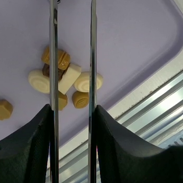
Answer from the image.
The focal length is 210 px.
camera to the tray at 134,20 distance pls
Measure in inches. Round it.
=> The camera is 9 inches from the tray at 134,20.
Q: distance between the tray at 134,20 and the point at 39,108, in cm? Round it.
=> roughly 17 centimeters
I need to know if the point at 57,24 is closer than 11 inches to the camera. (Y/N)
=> Y
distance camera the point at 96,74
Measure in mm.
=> That's 261 millimeters.
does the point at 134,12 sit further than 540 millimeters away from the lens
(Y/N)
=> N
